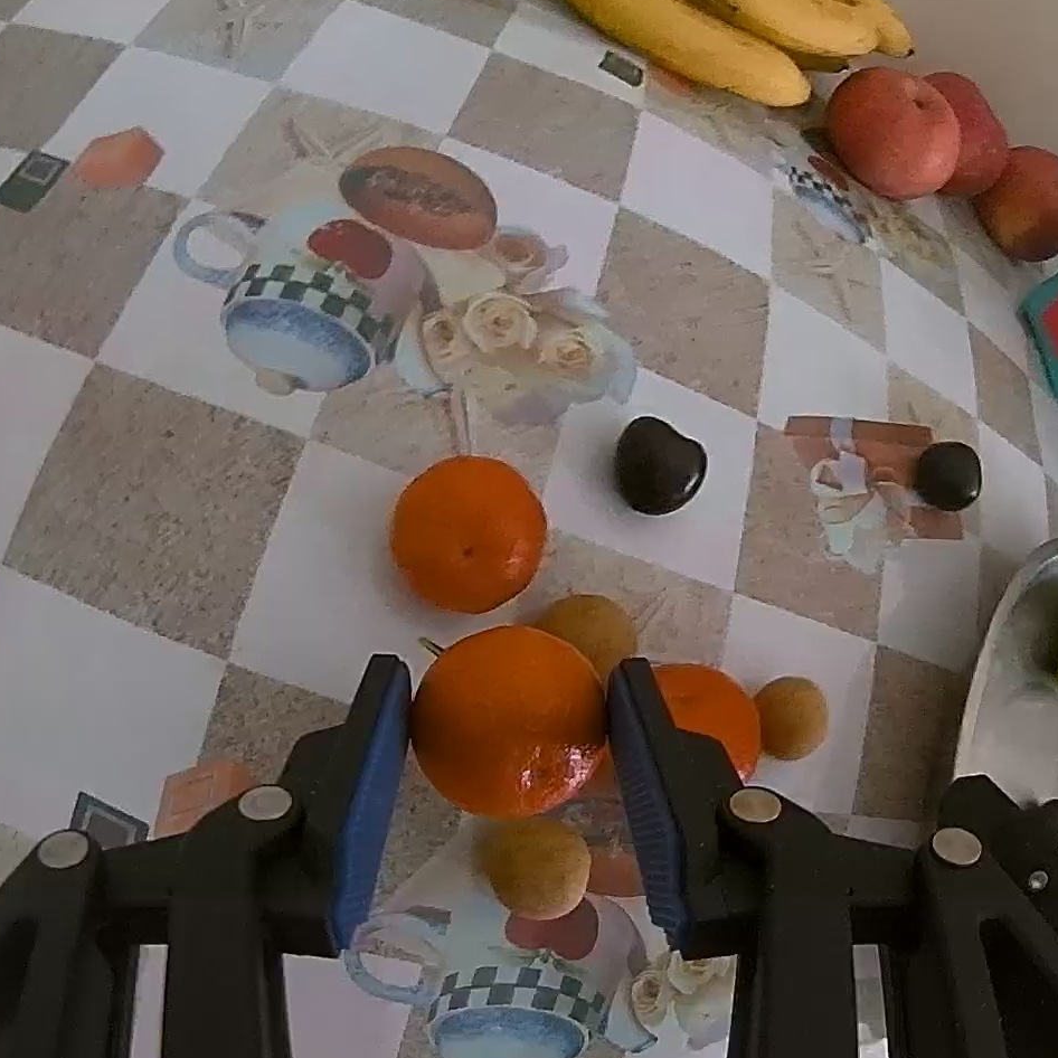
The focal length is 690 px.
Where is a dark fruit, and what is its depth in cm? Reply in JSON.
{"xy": [659, 465], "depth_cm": 18.5}
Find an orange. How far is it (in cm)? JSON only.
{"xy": [466, 531], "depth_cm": 15.3}
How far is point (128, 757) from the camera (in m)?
0.139
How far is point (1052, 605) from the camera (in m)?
0.245
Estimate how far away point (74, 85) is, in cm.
18.4
